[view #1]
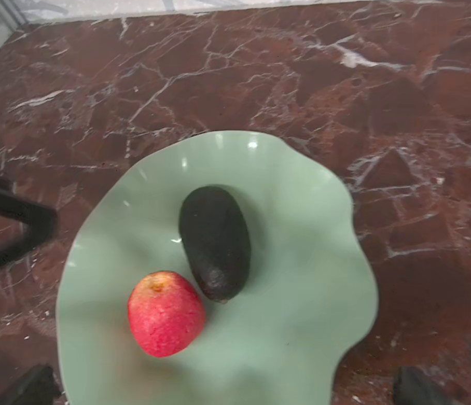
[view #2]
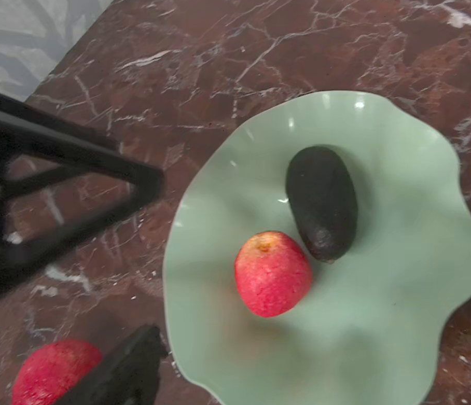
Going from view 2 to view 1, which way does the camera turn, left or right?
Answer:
right
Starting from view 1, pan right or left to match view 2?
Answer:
left
